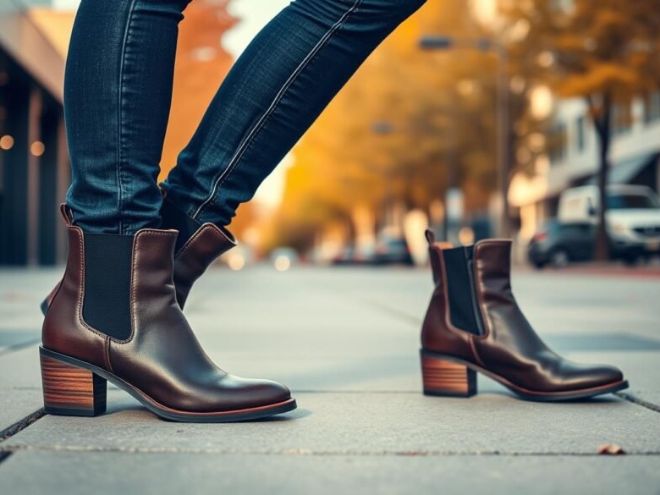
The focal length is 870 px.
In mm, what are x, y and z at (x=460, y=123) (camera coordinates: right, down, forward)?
(4816, -4554, 32371)

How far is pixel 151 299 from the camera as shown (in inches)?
72.8

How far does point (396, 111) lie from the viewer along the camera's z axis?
114 ft

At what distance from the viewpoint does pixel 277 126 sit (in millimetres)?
1973

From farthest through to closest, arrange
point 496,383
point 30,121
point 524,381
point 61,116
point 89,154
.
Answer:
1. point 61,116
2. point 30,121
3. point 496,383
4. point 524,381
5. point 89,154

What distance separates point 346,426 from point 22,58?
19.6 m

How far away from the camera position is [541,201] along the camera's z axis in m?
45.4

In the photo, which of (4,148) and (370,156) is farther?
(370,156)

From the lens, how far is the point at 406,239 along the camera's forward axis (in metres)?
38.0

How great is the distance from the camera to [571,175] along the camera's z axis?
1553 inches

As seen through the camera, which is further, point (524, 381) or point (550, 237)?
point (550, 237)

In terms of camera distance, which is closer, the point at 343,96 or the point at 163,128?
the point at 163,128

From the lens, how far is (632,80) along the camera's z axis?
1933 centimetres

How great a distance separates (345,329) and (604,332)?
4.52 ft

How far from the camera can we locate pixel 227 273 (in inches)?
940

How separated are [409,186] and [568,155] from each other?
799cm

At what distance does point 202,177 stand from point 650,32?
767 inches

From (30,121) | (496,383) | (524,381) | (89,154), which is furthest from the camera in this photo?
(30,121)

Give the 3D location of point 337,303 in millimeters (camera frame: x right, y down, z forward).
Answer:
(65, 508, 7969)

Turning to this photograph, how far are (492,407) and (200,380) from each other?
0.75 metres

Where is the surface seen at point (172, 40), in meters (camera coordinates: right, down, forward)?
(-0.34, -0.45, 1.89)

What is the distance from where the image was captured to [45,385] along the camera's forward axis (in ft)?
6.19

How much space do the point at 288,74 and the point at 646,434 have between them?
1.06m
